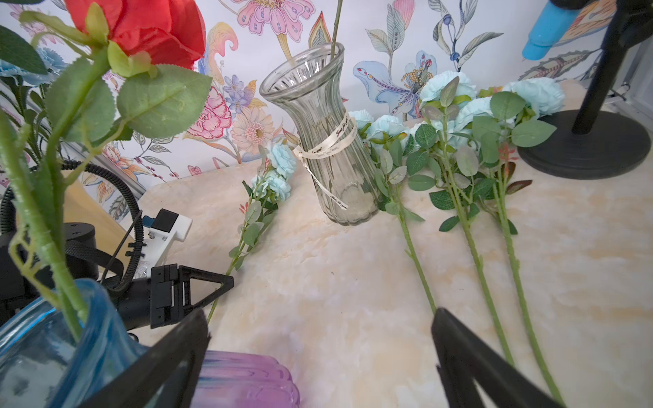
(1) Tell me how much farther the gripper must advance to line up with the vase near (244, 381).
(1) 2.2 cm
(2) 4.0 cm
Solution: 2
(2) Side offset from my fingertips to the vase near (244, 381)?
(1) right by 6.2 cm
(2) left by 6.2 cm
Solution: 2
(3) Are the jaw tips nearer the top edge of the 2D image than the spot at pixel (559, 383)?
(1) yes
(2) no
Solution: 1
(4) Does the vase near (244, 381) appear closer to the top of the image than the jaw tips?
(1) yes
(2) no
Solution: 2
